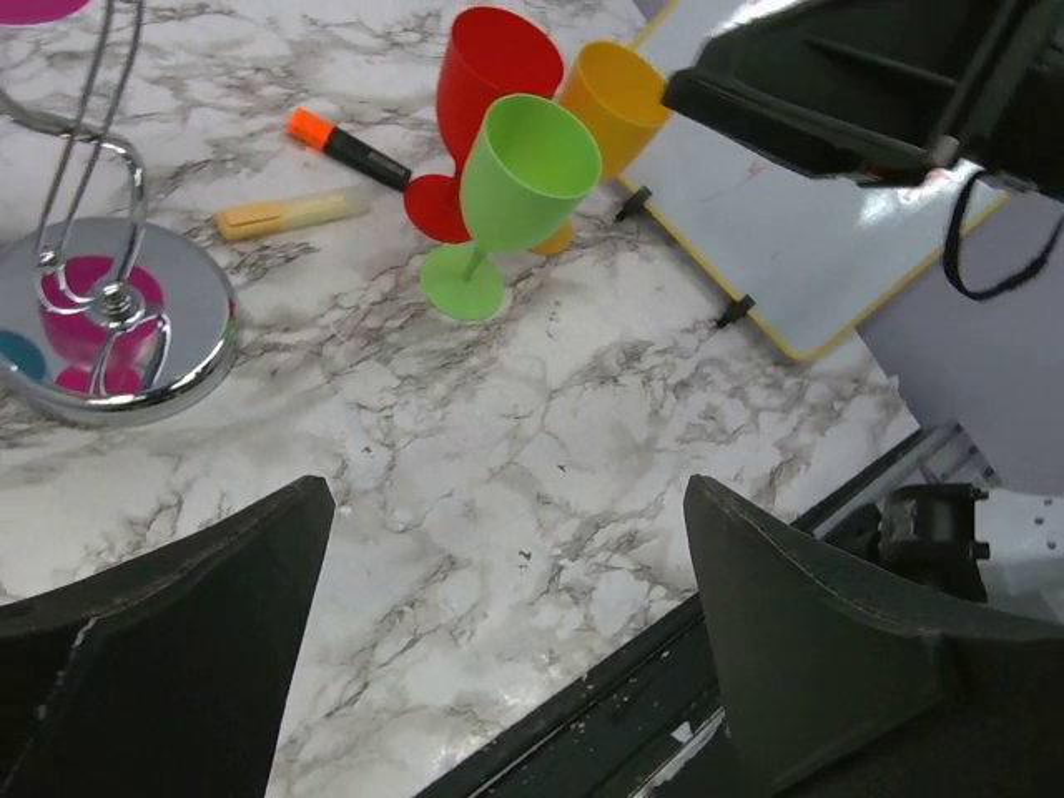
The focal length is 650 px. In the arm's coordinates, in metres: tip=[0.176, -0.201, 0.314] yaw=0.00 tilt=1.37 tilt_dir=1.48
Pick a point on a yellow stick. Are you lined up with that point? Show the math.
Yellow stick: pixel (291, 211)
Going straight down, the gripper lands at: (322, 646)
Gap right in the image ≈ -0.070 m
Gap up in the image ≈ 0.310 m
Image right, in the arm's axes = (cos(yaw), sin(yaw)) = (cos(0.00), sin(0.00)) = (1.000, 0.000)
Image up, in the arm's axes = (-sin(yaw), cos(yaw)) = (0.000, 1.000)
Move = gap right × image right + gap up × image up = -0.070 × (1.000, 0.000) + 0.310 × (0.000, 1.000) = (-0.070, 0.310) m
Target = tip + move = (0.176, -0.201) + (-0.070, 0.310) = (0.106, 0.109) m
Length of the move = √((-0.070)² + 0.310²) = 0.318 m
Lined up (within 0.02 m)? 0.318 ≥ 0.02, so no
